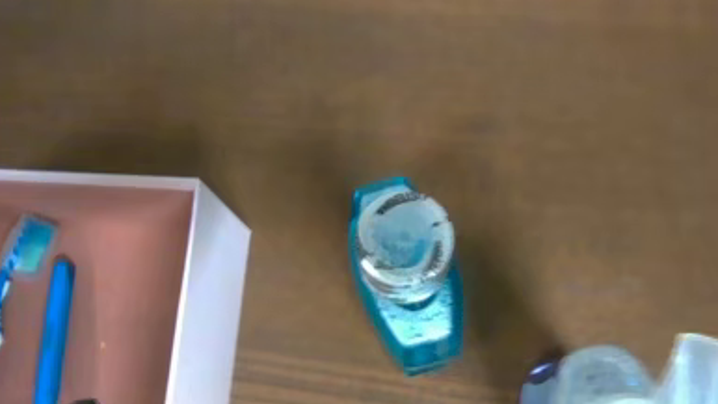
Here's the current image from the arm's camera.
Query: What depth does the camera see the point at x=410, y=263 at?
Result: 18.7 cm from the camera.
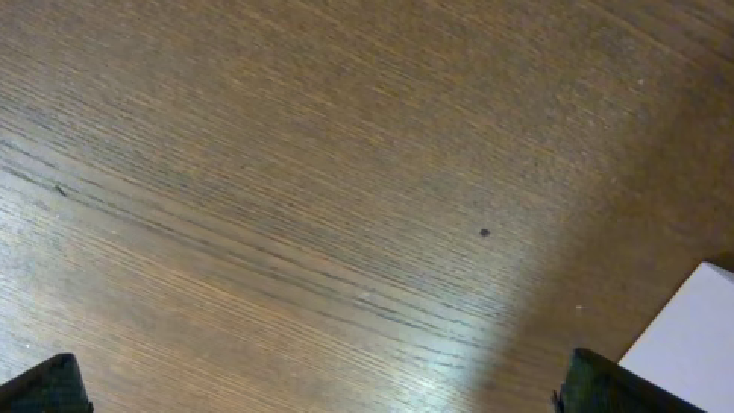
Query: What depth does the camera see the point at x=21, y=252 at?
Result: 22.0 cm from the camera.
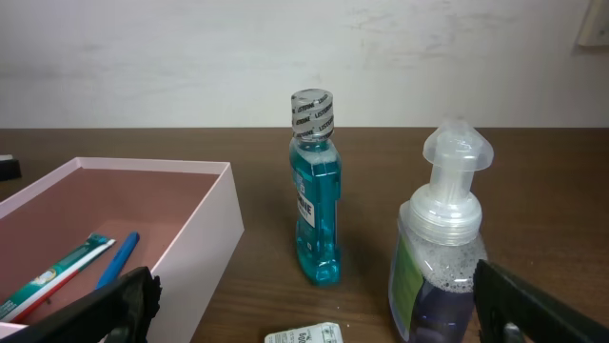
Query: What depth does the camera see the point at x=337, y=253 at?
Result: 28.1 cm from the camera.
